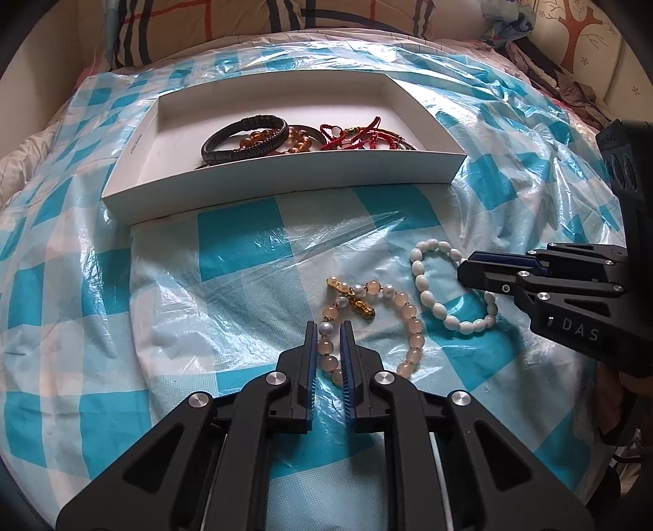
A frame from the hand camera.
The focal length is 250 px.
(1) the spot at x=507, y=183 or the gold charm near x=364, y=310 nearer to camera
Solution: gold charm near x=364, y=310
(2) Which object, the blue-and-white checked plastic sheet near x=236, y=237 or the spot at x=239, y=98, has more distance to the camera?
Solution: spot at x=239, y=98
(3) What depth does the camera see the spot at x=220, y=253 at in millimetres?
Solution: 145
